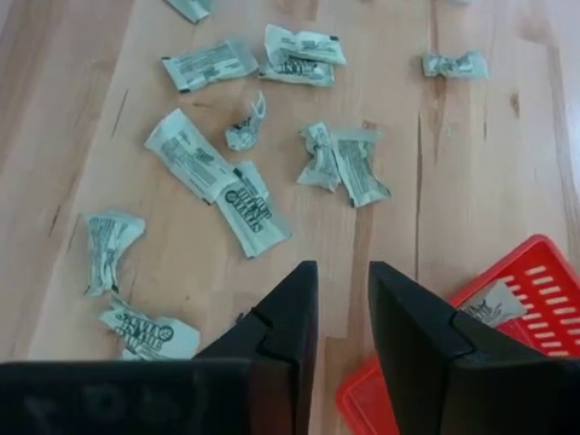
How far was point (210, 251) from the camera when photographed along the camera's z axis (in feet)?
0.813

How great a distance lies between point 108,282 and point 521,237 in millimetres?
277

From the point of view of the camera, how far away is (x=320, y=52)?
29.0 centimetres

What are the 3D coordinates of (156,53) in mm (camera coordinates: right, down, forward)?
(-93, -115, 282)

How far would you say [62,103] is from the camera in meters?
0.263

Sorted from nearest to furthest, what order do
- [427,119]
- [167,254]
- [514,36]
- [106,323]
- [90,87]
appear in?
[106,323] → [167,254] → [90,87] → [427,119] → [514,36]

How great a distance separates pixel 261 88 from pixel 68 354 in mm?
205

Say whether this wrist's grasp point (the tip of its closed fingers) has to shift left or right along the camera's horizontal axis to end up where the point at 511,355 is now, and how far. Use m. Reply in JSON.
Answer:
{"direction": "right", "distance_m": 0.017}

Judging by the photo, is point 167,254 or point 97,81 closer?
point 167,254

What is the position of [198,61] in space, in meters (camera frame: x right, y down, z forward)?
(-0.064, -0.111, 0.282)

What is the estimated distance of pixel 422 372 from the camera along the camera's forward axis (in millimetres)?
72

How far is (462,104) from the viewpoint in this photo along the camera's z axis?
11.91 inches

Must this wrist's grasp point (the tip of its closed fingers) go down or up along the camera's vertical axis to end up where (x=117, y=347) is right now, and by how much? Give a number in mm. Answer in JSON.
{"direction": "down", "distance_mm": 55}

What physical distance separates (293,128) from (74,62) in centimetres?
15.4

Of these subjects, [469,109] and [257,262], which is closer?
[257,262]

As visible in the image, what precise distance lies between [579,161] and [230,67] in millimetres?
283

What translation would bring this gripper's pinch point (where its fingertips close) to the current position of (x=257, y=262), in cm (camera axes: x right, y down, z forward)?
(-3.7, 1.0, 14.1)

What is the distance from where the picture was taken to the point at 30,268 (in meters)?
0.233

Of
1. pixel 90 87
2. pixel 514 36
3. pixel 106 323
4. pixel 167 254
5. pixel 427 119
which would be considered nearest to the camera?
pixel 106 323

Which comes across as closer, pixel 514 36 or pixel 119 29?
pixel 119 29

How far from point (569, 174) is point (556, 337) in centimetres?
13.7

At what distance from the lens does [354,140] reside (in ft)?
0.900

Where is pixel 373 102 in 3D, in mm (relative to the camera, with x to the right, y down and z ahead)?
(64, -87, 293)

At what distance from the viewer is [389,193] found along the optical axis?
27.0 centimetres

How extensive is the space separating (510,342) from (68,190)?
10.04 inches

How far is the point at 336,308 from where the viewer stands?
0.809 ft

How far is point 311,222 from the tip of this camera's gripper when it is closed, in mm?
153
